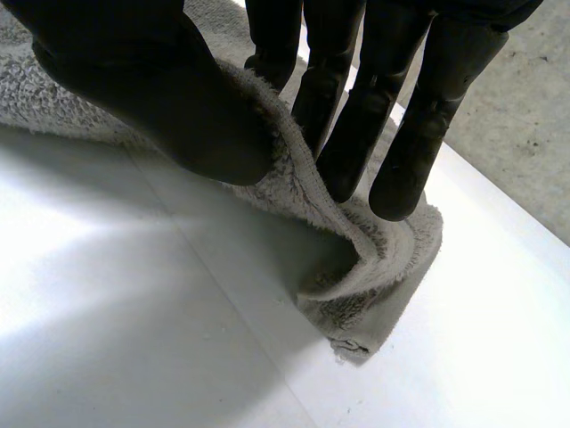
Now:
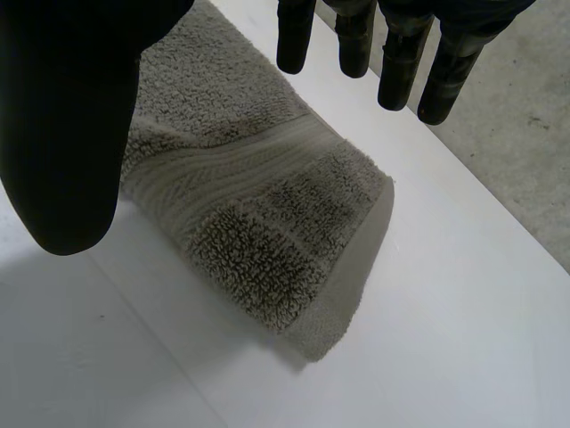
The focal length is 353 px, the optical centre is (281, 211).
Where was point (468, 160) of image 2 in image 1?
out of view
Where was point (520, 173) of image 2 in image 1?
out of view
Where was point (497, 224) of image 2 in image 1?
out of view
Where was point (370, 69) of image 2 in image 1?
[481, 174]
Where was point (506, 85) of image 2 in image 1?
out of view
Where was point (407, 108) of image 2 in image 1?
[526, 213]
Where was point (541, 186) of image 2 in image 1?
out of view
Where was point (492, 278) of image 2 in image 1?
out of view
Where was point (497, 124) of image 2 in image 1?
out of view
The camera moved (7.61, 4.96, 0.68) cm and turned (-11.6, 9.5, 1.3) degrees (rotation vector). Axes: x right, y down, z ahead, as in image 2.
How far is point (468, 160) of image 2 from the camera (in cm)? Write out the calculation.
Match in image 1: out of view, so can't triangulate
Estimated depth: about 54.6 cm
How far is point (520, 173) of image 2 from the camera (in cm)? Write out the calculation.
Match in image 1: out of view, so can't triangulate
Estimated depth: about 51.8 cm
